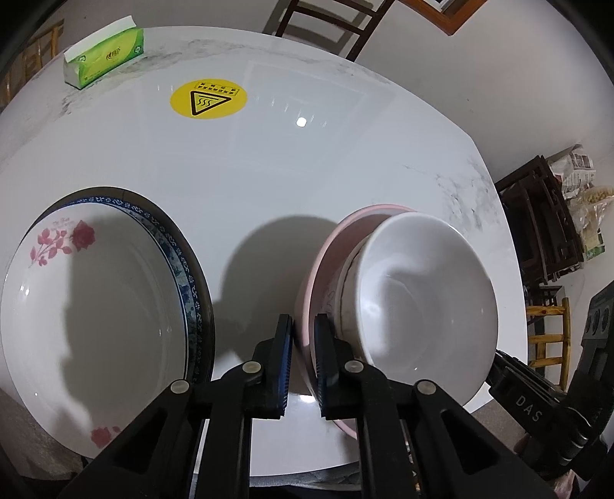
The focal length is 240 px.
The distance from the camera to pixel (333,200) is 0.232 meters.
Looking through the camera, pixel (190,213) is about 0.175 meters away.
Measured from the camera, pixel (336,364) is 0.079 meters away.
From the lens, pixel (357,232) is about 0.142 meters away.
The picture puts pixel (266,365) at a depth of 0.080 meters.
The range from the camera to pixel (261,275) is 0.182 meters.
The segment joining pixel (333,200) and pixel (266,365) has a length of 0.186 meters.
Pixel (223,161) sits 0.201 meters from the camera.
